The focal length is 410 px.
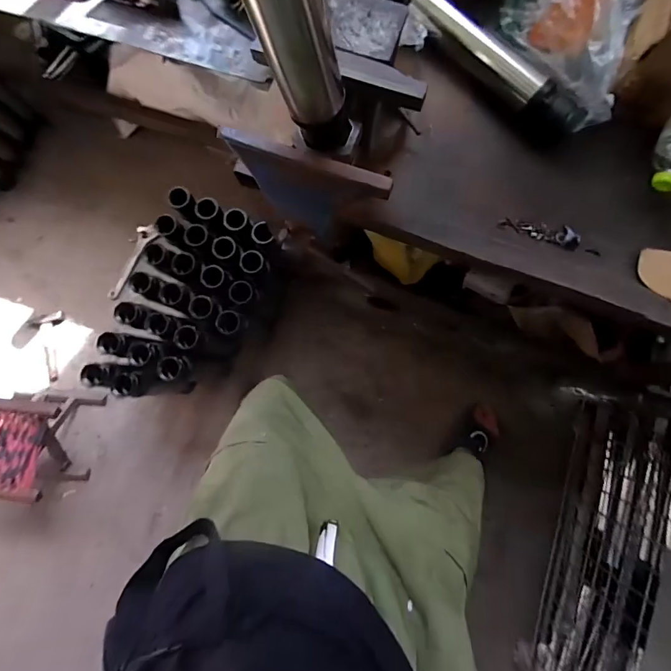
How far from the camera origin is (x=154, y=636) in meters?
0.42

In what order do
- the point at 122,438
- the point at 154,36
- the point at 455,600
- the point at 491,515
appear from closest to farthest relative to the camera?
the point at 455,600 < the point at 154,36 < the point at 491,515 < the point at 122,438

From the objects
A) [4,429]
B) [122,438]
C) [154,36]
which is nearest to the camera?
[154,36]

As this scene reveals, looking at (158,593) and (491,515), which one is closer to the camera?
(158,593)

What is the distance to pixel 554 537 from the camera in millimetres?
1143

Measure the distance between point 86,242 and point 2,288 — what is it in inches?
11.39

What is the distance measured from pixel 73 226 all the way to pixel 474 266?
132.8cm

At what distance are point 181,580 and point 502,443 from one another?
99.4cm

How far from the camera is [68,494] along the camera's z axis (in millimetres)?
1353

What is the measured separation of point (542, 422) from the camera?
1184 mm

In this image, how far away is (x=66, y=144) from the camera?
4.648 ft

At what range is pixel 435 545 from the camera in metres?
0.58

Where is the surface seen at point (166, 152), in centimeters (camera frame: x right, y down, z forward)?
(-57.4, -62.7, 138.6)

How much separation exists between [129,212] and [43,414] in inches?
27.56

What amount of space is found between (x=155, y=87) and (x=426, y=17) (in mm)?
897

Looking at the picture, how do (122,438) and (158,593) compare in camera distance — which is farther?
(122,438)

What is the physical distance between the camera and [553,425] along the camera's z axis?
1173mm

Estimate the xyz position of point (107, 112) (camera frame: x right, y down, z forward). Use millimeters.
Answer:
(-790, -777, 1409)

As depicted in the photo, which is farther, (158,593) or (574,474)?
(574,474)

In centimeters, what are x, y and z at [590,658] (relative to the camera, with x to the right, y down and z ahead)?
(54.1, 67.6, 91.1)

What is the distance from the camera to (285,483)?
0.58 metres

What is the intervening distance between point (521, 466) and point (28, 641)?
63.48 inches

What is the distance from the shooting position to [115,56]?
1.15 m
